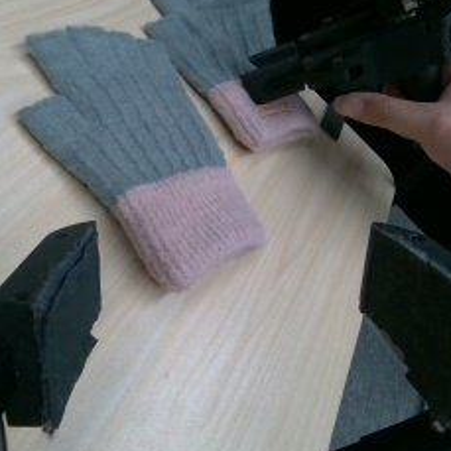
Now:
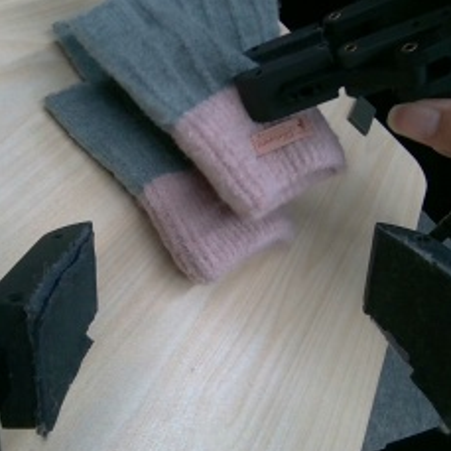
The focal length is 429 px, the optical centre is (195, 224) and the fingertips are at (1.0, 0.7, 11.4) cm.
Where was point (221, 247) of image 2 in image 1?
[192, 256]
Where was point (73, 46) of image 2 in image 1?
[46, 59]
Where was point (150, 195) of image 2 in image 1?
[123, 207]
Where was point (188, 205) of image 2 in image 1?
[160, 216]
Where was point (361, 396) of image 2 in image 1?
[329, 396]
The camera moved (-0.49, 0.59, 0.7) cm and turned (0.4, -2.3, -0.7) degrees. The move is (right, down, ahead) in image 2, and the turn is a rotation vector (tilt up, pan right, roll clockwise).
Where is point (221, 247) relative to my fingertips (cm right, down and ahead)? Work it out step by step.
Match in image 1: (192, 256)
Lens distortion: small
Without the rotation = (192, 256) rotated by (-0.4, 2.3, 0.7) degrees = (209, 259)
Parallax in x = 209 - 221 = -12 px
Pixels from centre = 209 - 195 = 14 px
Depth = (focal length * move right - pixels from centre * move ahead) / parallax = (429 * (-0.49) - 14 * 0.7) / (-12) = (-210.21 - 9.8) / (-12) = -220.01 / (-12) = 18.3 cm
Right of the camera = (x - centre x) * depth / focal length = (221 - 195) * 18.3 / 429 = 1.1 cm
Down from the camera = (y - centre y) * depth / focal length = (247 - 224) * 18.3 / 429 = 1.0 cm
Offset = (right, down, depth) - fingertips = (1.1, 1.0, 18.3) - (1.0, 0.7, 11.4) = (0.1, 0.3, 6.9) cm
Between the fingers? no
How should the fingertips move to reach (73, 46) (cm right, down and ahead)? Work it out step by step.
Match in image 1: (46, 59)
Lens distortion: small
Without the rotation = (46, 59) rotated by (-0.4, 2.3, 0.7) degrees = (67, 63)
Parallax in y = 63 - 46 = 17 px
Pixels from centre = 63 - 224 = -161 px
Depth = (focal length * move down - pixels from centre * move ahead) / parallax = (429 * 0.59 - (-161) * 0.7) / 17 = (253.11 - (-112.7)) / 17 = 365.81 / 17 = 21.5 cm
Right of the camera = (x - centre x) * depth / focal length = (73 - 195) * 21.5 / 429 = -6.1 cm
Down from the camera = (y - centre y) * depth / focal length = (46 - 224) * 21.5 / 429 = -8.9 cm
Offset = (right, down, depth) - fingertips = (-6.1, -8.9, 21.5) - (1.0, 0.7, 11.4) = (-7.1, -9.6, 10.1) cm
Between the fingers? no
